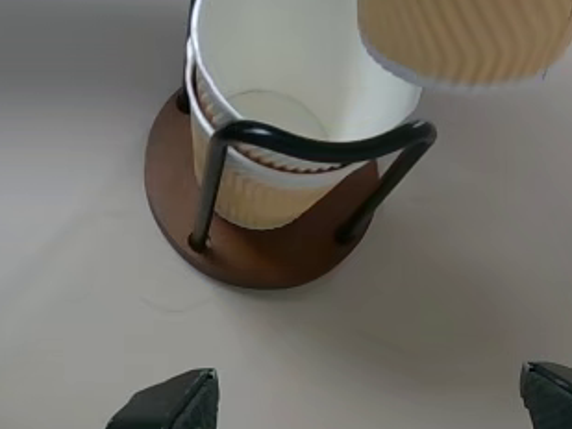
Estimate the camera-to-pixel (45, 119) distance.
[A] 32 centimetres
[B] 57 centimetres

[A] 32 centimetres

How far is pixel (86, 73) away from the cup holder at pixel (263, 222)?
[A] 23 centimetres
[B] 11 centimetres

[B] 11 centimetres

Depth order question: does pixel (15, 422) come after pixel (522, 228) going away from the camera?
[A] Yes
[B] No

[B] No

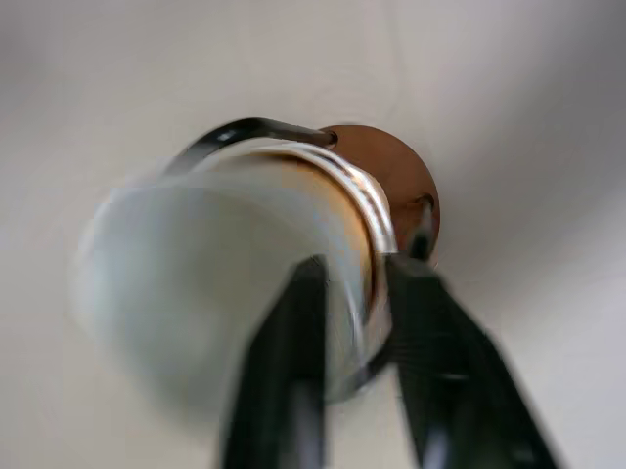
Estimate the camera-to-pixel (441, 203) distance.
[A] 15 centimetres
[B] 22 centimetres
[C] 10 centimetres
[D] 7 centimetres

[B] 22 centimetres

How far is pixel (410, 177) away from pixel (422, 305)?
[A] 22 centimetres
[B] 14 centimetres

[B] 14 centimetres

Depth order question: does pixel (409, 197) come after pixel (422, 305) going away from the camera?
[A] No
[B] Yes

[B] Yes

